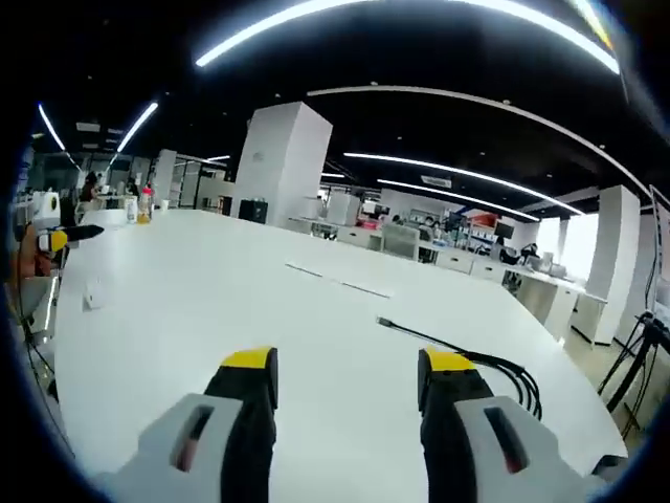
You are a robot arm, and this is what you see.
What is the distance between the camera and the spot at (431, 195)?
approx. 5.229 m
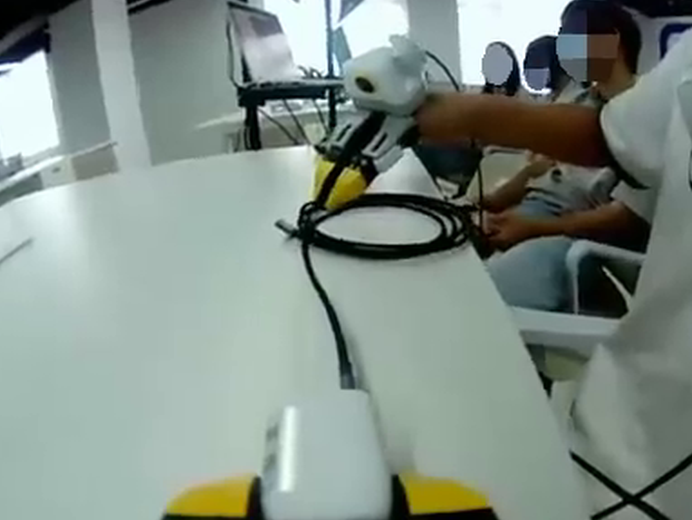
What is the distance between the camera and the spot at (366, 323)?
approx. 0.211 m
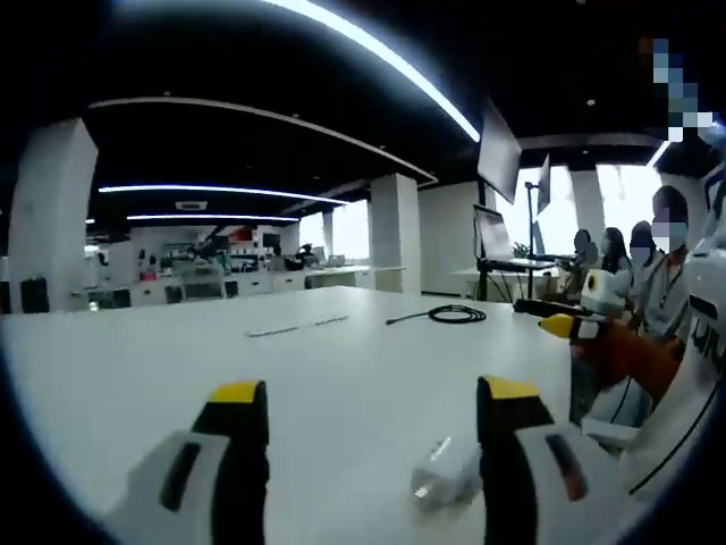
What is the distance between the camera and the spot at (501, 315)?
approx. 0.609 m
